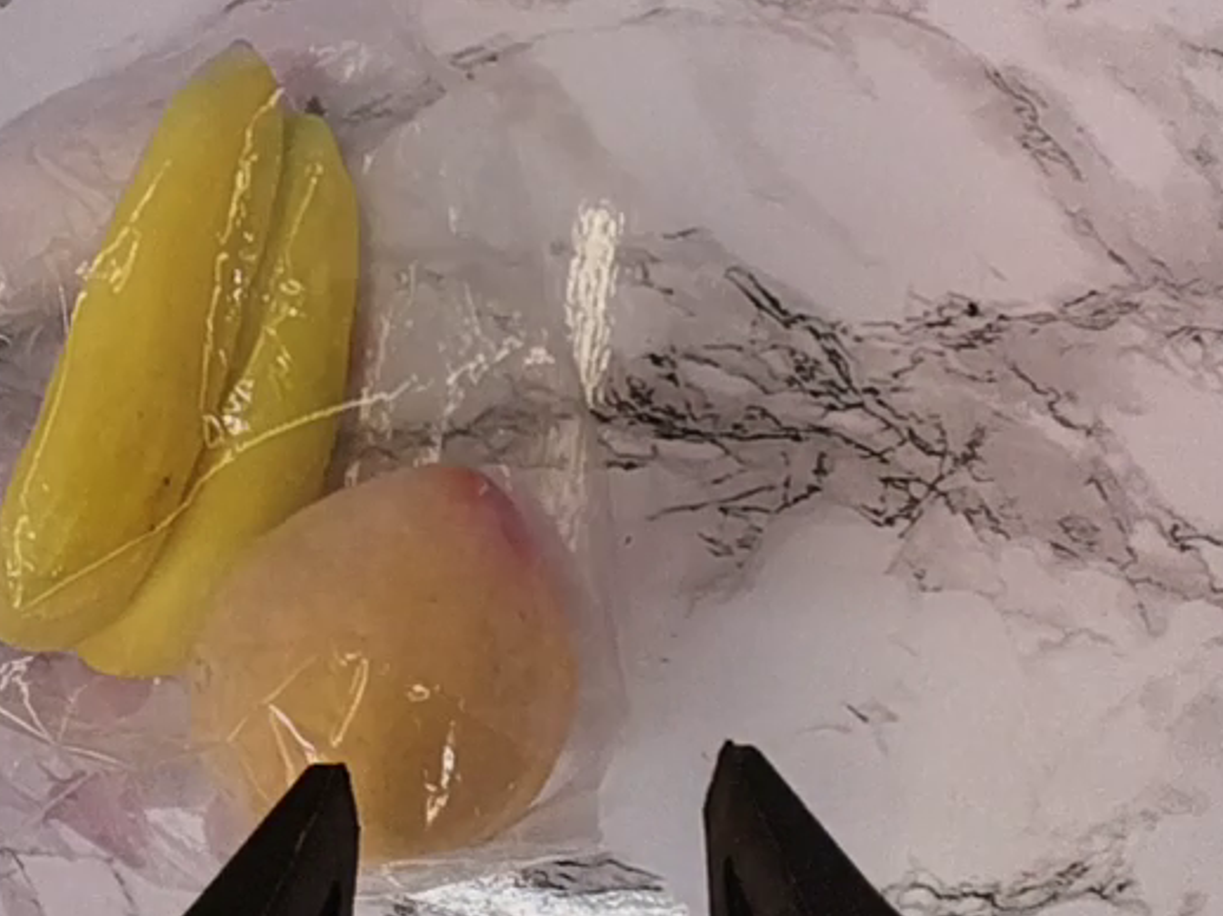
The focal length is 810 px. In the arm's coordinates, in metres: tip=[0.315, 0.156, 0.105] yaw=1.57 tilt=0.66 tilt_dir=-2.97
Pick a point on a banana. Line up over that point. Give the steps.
Banana: pixel (131, 414)
Spot straight below the gripper: (558, 715)
Offset right in the picture: about -0.078 m
Offset up in the picture: about 0.054 m
Picture right, in the arm's axes = (cos(yaw), sin(yaw)) = (cos(1.57), sin(1.57)) = (0.001, 1.000)
Picture up, in the arm's axes = (-sin(yaw), cos(yaw)) = (-1.000, 0.001)
Move = offset right * picture right + offset up * picture up = -0.078 * (0.001, 1.000) + 0.054 * (-1.000, 0.001) = (-0.054, -0.078) m
Goal = tip + move = (0.315, 0.156) + (-0.054, -0.078) = (0.261, 0.078) m
Distance to move = sqrt((-0.054)^2 + (-0.078)^2) = 0.095 m
Lined up before moving (within 0.02 m)? 0.095 >= 0.02, so no
